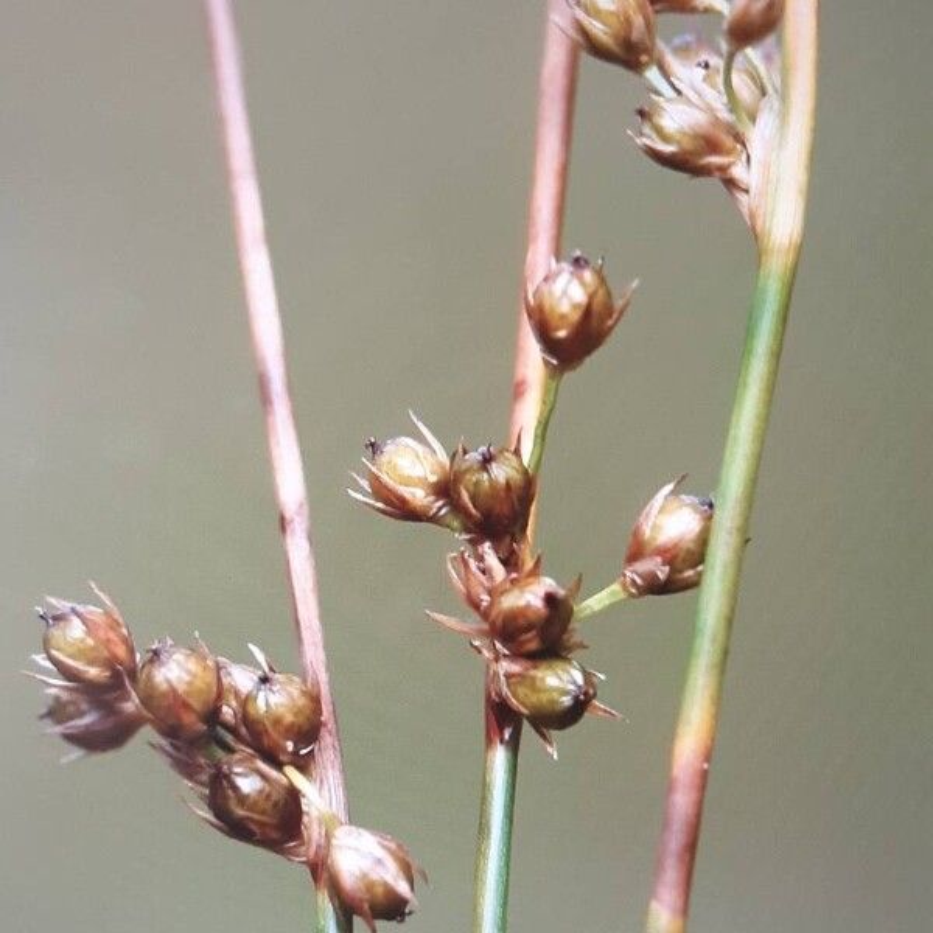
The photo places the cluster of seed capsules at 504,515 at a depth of 0.059 m.
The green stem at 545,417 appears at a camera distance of 0.060 m.
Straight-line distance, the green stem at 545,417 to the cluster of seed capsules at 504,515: 0.003 m.
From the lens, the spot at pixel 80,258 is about 0.075 m away.
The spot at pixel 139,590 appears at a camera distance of 0.074 m.
